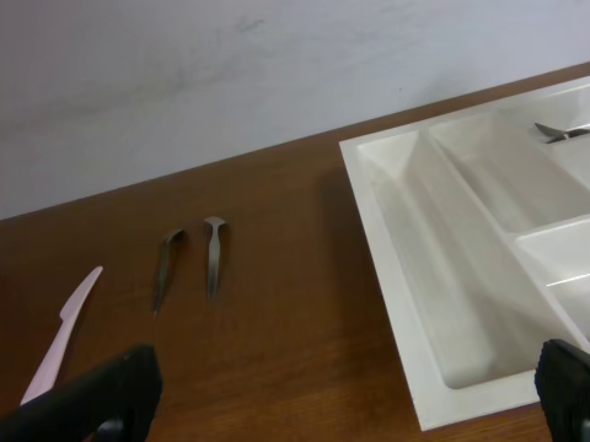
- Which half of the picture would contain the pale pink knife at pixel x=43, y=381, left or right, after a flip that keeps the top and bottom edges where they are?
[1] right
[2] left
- [1]
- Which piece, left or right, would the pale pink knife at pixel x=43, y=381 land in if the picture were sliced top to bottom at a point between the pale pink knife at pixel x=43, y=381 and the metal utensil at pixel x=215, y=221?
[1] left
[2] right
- [1]
